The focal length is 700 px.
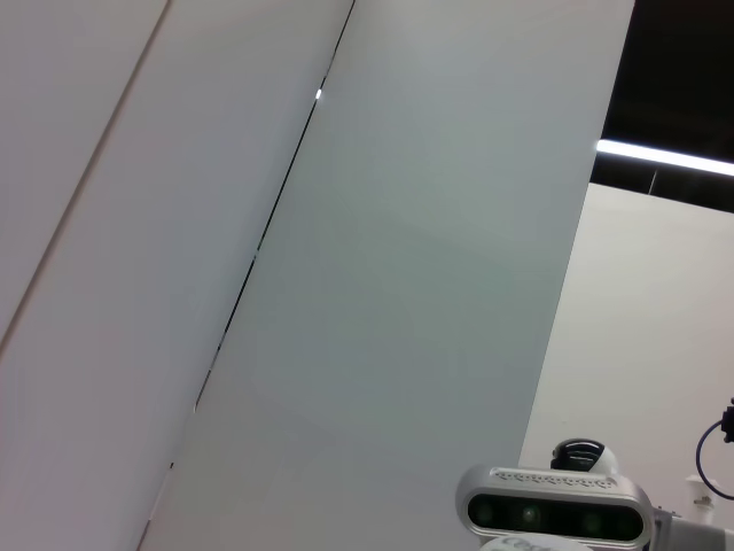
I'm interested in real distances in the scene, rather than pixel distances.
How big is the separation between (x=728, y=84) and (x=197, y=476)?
10.616 ft

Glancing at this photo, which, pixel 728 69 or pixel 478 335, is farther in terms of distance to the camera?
pixel 728 69

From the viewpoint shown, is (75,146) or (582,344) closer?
(75,146)

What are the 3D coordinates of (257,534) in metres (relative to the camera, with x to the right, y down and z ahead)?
(-0.119, 0.301, 0.827)

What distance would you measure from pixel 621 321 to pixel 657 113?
51.57 inches

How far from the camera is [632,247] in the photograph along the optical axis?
2986mm

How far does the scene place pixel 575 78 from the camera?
0.98 metres

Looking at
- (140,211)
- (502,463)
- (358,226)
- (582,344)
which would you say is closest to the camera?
(140,211)

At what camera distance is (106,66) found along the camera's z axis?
528 millimetres

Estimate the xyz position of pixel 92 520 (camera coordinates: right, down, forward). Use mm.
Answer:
(-265, 241, 702)

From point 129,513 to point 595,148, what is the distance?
0.74 meters

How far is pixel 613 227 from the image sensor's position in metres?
3.02

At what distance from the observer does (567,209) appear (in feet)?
3.02

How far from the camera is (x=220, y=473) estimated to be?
2.797 feet

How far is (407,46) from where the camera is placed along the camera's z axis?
3.366 ft

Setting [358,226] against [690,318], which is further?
[690,318]

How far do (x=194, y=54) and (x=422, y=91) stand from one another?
43.0 centimetres

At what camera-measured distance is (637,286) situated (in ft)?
9.61

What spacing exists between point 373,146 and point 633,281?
2.27 metres

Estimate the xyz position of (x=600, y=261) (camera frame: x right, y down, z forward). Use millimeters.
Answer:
(1022, -74, 2980)

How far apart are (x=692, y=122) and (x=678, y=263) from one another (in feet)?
3.22

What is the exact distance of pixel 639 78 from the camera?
3.44 m

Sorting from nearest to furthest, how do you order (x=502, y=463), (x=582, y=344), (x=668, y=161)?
1. (x=502, y=463)
2. (x=582, y=344)
3. (x=668, y=161)
